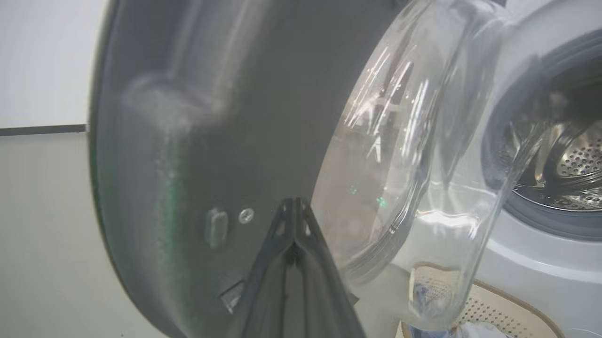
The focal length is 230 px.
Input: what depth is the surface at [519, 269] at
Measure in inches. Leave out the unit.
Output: 17.2
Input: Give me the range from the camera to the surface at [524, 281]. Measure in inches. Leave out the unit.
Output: 17.3
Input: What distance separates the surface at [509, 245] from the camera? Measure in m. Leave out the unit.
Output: 0.435
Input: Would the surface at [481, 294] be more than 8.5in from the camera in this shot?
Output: Yep.
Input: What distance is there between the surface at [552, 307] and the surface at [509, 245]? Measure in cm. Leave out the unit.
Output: 15.1
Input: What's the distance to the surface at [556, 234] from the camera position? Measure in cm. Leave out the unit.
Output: 39.5
